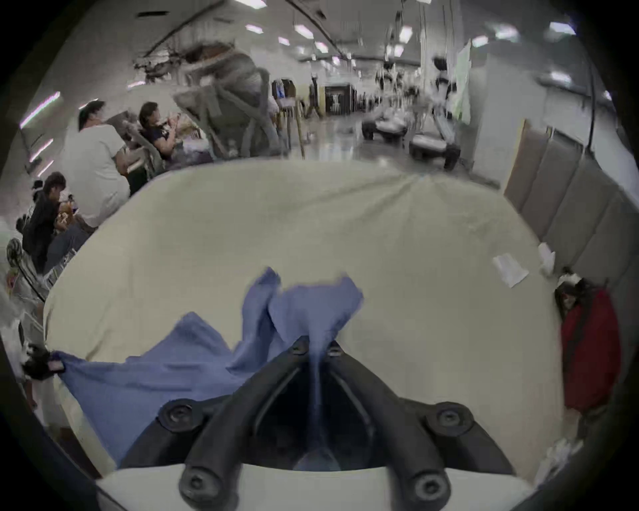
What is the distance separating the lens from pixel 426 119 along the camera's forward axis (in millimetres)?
2160

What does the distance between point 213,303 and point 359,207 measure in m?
0.375

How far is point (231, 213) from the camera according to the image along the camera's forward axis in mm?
462

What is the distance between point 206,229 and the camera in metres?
0.419

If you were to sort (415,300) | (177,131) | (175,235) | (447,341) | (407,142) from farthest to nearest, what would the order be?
(407,142), (177,131), (175,235), (415,300), (447,341)

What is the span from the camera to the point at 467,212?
1.426 ft

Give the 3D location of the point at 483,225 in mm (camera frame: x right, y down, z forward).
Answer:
(456, -86, 395)

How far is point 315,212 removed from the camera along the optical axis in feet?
1.439

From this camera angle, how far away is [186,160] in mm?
1192

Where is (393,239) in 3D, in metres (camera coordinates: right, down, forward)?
(0.149, -0.033, 0.364)

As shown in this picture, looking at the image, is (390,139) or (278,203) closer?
(278,203)

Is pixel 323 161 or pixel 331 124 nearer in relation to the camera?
pixel 323 161

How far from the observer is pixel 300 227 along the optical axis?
0.402 m

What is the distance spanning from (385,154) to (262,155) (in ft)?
6.448

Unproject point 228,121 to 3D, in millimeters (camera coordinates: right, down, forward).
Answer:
(-471, -696, 746)

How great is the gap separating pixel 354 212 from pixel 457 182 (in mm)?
528

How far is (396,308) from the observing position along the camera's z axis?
0.261 m

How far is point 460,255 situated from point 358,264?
226mm

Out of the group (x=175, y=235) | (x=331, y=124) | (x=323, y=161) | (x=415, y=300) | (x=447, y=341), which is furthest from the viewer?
(x=331, y=124)

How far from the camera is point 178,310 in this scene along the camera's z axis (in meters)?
0.262

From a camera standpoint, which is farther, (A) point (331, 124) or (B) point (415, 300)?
(A) point (331, 124)

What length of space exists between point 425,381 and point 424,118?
3462 millimetres

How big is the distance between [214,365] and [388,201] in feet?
1.642
